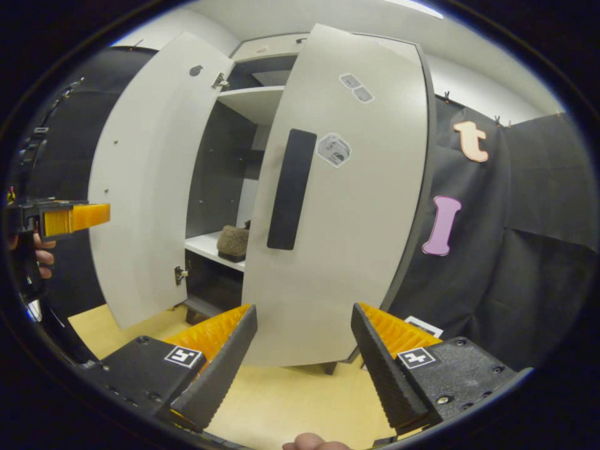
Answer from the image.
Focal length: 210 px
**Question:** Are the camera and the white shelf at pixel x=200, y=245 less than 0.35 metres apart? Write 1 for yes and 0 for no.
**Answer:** 0

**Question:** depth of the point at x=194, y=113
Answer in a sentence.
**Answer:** The depth at the point at x=194, y=113 is 0.343 metres.

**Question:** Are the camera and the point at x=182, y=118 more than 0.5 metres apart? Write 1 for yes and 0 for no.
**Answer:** 0

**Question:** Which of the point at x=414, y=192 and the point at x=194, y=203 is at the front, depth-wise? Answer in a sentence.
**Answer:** Between the point at x=414, y=192 and the point at x=194, y=203, the one that comes first in depth is the point at x=414, y=192.

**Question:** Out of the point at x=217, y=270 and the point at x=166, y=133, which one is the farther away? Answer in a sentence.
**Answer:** Measured from the camera, the farther of the point at x=217, y=270 and the point at x=166, y=133 is the point at x=217, y=270.

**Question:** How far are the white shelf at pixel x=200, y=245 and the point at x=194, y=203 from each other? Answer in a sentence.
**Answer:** The Euclidean distance from the white shelf at pixel x=200, y=245 to the point at x=194, y=203 measures 0.127 metres.

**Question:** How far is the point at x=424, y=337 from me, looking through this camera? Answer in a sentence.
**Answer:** Looking through the camera, the point at x=424, y=337 is about 0.077 metres away.

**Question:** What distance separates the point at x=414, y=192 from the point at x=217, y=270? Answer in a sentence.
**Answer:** The distance from the point at x=414, y=192 to the point at x=217, y=270 is 0.637 metres.

